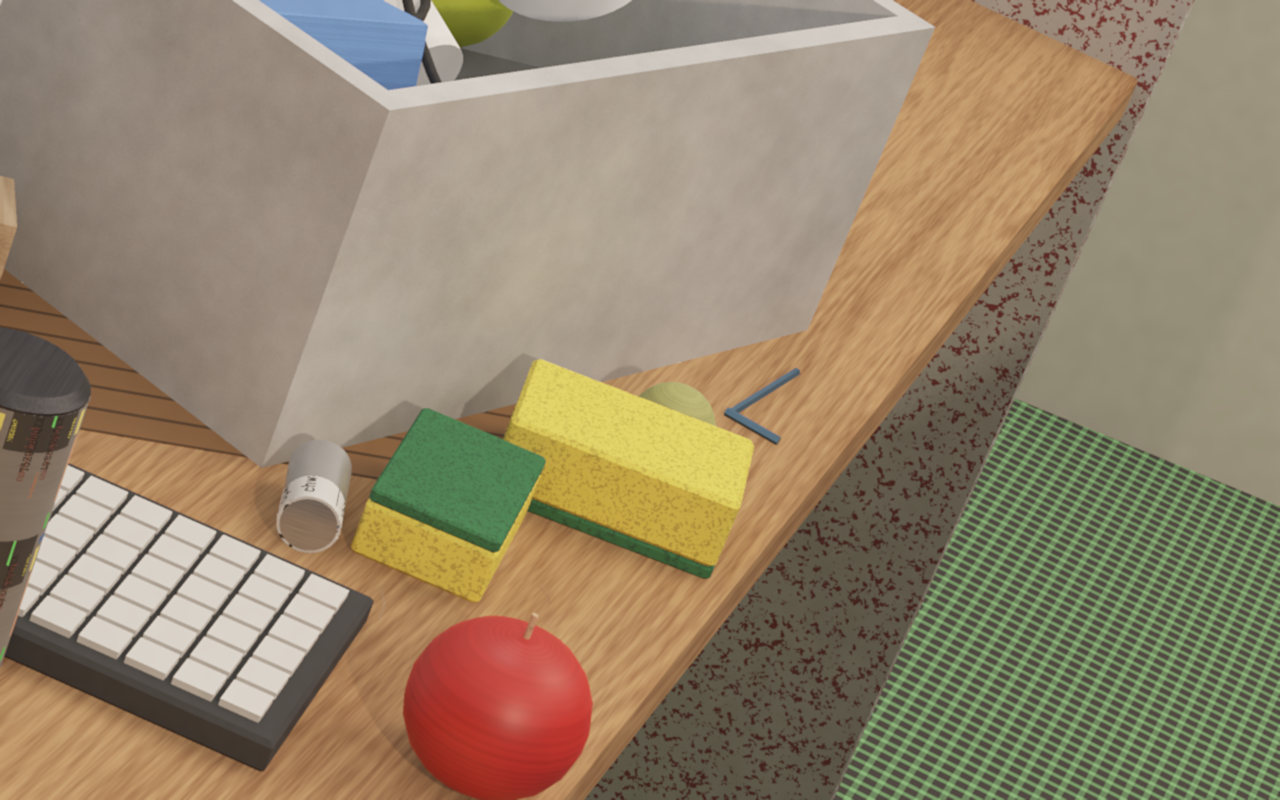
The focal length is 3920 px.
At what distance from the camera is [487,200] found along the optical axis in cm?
164.1

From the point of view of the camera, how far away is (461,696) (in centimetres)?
142.5

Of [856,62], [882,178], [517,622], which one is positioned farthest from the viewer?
[882,178]

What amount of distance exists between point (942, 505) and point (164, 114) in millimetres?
1056

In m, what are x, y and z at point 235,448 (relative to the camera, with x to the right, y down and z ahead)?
(-0.168, 0.020, 1.627)

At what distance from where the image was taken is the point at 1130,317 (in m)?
4.293

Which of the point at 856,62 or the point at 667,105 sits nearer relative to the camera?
the point at 667,105

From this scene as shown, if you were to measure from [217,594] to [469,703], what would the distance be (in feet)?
0.405

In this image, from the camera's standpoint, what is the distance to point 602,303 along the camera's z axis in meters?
1.763

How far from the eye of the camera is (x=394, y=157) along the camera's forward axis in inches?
61.78

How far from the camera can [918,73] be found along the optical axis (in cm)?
231.3

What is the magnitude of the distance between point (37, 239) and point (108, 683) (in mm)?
315

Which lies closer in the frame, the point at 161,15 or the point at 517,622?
the point at 517,622

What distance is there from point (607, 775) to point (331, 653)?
126.0cm

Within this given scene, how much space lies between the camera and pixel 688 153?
174.8 cm

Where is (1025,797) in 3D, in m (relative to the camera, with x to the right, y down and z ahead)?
(0.352, 0.363, 3.582)

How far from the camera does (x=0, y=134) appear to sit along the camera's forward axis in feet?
5.518
